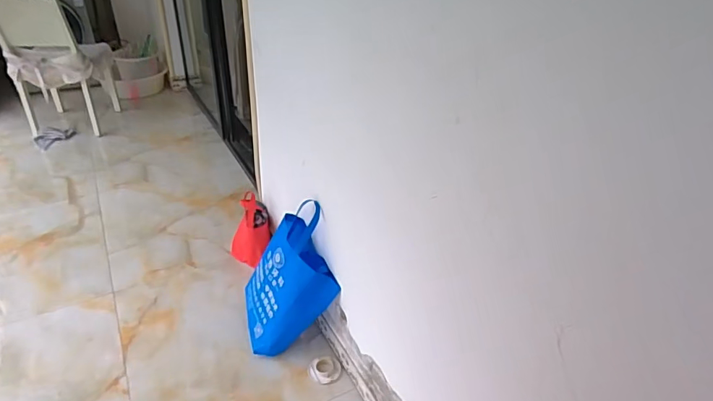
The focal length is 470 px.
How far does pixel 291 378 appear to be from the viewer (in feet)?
4.657

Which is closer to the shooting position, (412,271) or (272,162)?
(412,271)

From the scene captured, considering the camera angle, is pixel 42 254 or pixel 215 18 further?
pixel 215 18

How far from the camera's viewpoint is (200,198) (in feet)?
6.952

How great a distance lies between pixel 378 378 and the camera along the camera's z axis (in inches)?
50.45

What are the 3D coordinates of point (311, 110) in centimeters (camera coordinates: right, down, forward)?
(-11.8, -23.4, 121.1)

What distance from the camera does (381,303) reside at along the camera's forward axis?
1.204 meters

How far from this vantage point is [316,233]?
1.420 m

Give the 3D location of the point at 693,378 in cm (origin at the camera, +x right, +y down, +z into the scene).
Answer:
(37.7, 19.9, 51.9)

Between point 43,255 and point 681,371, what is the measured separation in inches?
77.84

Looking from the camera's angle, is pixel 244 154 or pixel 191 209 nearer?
pixel 191 209

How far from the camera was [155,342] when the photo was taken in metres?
1.496

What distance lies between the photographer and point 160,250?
1.858 m

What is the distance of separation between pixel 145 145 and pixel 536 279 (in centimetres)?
240.8

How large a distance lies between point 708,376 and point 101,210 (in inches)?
84.30

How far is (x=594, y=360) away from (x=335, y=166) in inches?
29.92

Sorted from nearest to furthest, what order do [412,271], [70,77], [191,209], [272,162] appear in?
[412,271], [272,162], [191,209], [70,77]

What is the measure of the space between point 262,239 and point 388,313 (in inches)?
28.05

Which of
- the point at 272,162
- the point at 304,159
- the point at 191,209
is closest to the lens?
the point at 304,159

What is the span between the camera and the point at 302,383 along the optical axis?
4.595ft

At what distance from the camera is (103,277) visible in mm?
1700

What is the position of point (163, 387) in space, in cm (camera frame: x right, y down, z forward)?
(-57.0, 55.1, 137.1)

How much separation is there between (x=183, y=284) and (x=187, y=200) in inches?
20.57
